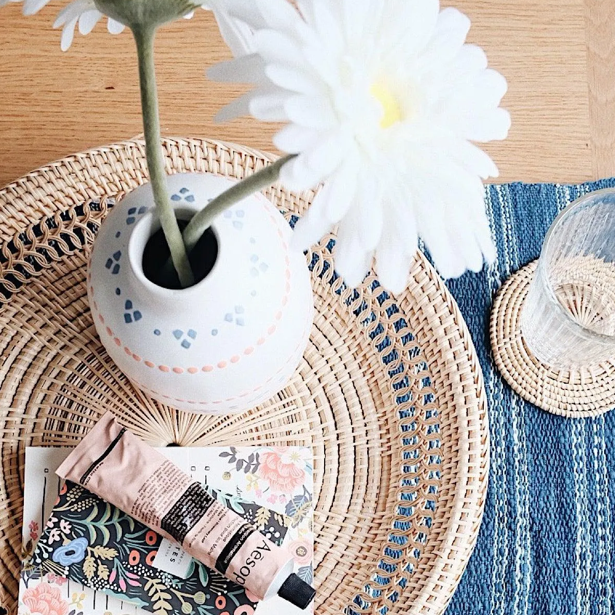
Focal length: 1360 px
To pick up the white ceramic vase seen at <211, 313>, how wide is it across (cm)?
Looks like 11.7 centimetres.
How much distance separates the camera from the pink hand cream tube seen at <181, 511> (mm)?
737 millimetres or so.
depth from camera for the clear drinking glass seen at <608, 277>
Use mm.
816 millimetres or so.
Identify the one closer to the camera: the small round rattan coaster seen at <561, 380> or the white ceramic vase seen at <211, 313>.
The white ceramic vase is nearer the lens.
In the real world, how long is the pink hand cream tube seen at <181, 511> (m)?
0.151 metres, roughly.
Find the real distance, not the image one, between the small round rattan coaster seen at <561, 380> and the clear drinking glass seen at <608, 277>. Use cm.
Estimated: 7.1 centimetres.
